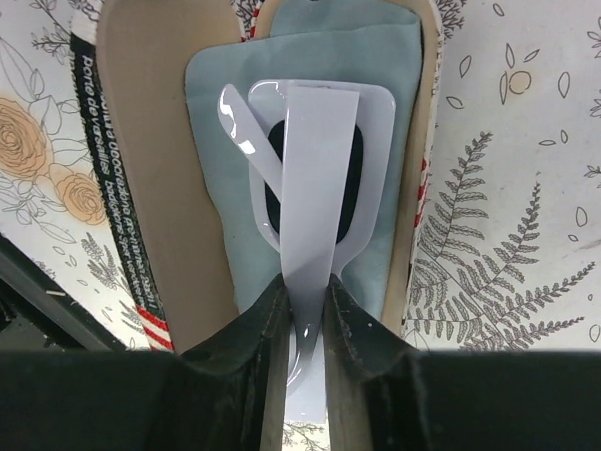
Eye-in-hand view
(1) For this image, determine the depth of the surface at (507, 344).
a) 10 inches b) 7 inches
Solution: b
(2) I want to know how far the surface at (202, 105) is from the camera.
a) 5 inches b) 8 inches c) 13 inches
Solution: a
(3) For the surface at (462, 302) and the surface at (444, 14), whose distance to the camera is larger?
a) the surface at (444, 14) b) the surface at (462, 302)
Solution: b
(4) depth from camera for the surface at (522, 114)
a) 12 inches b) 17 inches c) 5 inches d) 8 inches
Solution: c
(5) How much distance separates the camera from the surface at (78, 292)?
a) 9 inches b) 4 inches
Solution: a
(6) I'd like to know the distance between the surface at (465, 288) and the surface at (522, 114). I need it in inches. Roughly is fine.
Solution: 3 inches
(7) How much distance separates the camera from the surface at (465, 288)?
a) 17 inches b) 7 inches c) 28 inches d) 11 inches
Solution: b
